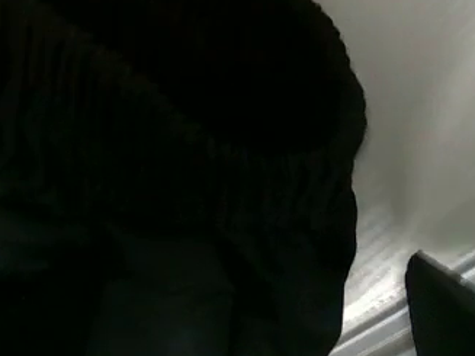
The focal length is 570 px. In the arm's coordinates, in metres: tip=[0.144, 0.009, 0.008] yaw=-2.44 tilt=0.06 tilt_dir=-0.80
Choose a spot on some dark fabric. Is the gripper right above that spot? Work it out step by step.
Dark fabric: at (44, 87)
Where the gripper would land: (250, 260)
Offset right in the image: about -0.032 m
Offset up in the image: about 0.064 m
Image right, in the arm's axes = (cos(yaw), sin(yaw)) = (cos(-2.44), sin(-2.44)) = (-0.764, -0.645)
Image up, in the arm's axes = (-sin(yaw), cos(yaw)) = (0.645, -0.764)
Move = offset right * image right + offset up * image up = -0.032 * (-0.764, -0.645) + 0.064 * (0.645, -0.764) = (0.066, -0.028) m
New position = tip + move = (0.144, 0.009) + (0.066, -0.028) = (0.210, -0.019) m
Length of the move = sqrt(0.066^2 + (-0.028)^2) = 0.072 m
Lined up (within 0.02 m)? 0.072 >= 0.02, so no
